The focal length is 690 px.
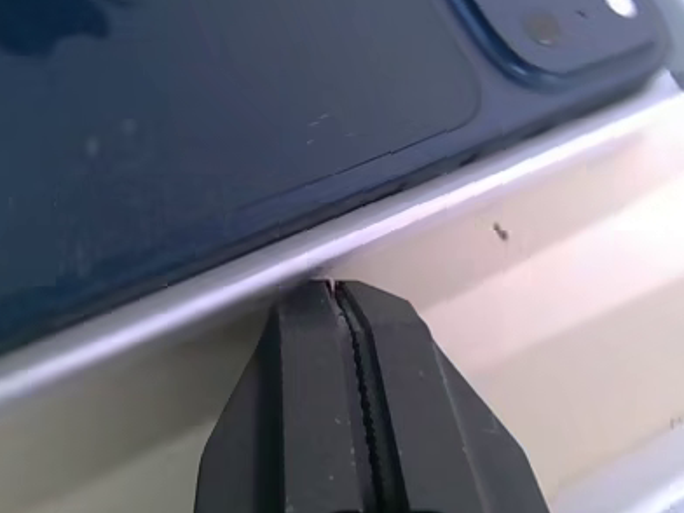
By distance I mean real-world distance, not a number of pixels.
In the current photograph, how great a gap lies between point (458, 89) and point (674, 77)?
1.83 inches

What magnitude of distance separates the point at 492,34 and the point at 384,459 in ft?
0.224

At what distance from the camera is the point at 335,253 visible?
0.090 meters

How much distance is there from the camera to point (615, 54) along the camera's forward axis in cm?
11.2

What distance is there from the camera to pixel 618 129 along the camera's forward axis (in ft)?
0.376

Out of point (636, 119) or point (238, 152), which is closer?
point (238, 152)

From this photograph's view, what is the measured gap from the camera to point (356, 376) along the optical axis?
7.3 cm

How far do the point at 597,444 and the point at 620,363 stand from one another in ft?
0.051

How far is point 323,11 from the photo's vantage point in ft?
0.311

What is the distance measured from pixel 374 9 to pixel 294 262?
0.039 meters

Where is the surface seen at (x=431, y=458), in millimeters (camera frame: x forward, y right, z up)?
(63, 8, -18)

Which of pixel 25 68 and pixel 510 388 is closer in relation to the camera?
pixel 25 68

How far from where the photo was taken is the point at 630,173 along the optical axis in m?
0.139

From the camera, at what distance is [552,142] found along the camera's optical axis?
10.6 cm

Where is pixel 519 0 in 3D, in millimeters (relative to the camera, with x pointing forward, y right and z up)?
(108, 27, 39)

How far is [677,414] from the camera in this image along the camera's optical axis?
4.75 inches

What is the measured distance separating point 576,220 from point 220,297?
7.5cm

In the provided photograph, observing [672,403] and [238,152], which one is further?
[672,403]

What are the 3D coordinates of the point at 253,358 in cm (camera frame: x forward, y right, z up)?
(7.5, -1.0, -1.1)

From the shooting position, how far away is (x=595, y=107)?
111mm
